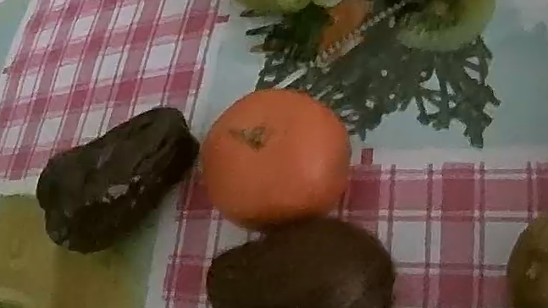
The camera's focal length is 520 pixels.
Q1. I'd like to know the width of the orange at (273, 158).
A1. ~3.9 cm

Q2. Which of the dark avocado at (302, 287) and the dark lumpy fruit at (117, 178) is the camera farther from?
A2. The dark lumpy fruit

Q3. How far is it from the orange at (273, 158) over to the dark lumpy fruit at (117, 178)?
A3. ~5.3 cm

